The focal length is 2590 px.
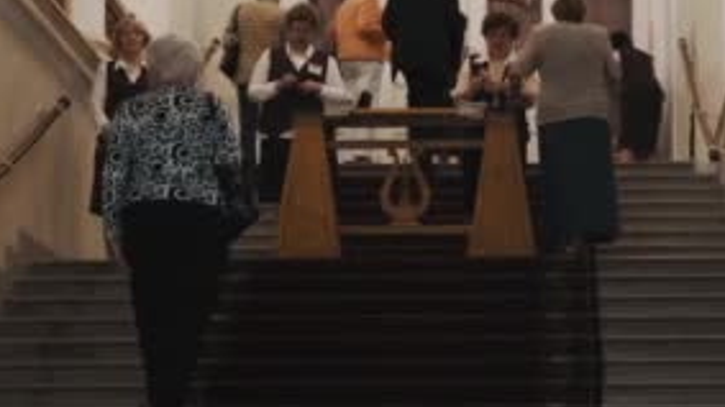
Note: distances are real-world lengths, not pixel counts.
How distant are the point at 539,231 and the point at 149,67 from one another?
456cm

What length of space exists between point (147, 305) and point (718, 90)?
885 cm

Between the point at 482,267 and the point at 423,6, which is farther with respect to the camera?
the point at 423,6

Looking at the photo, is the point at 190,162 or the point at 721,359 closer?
the point at 190,162

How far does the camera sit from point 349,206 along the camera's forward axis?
1532cm

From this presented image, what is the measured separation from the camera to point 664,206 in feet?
52.9

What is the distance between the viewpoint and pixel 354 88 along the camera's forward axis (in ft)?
53.7

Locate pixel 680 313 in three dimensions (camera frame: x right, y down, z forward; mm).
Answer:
(1528, 530, 12418)

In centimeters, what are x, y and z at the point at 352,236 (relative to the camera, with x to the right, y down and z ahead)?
(-6, 18, 1427)

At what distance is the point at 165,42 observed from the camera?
959 cm

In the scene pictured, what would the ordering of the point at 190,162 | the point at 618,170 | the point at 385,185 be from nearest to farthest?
the point at 190,162 → the point at 385,185 → the point at 618,170

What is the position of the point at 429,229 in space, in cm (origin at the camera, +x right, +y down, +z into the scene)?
(36, 14, 1382)

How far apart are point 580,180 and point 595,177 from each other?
84mm

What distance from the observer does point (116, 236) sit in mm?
9548

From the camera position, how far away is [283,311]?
11.9m

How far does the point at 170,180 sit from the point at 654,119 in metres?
10.2

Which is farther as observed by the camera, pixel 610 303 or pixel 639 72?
pixel 639 72

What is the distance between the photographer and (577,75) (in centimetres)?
1256

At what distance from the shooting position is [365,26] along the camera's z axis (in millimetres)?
16011

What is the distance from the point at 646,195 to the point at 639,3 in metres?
4.35

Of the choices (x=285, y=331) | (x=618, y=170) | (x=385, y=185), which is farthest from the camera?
(x=618, y=170)

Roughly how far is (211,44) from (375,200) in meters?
4.52

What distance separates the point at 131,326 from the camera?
12.5m
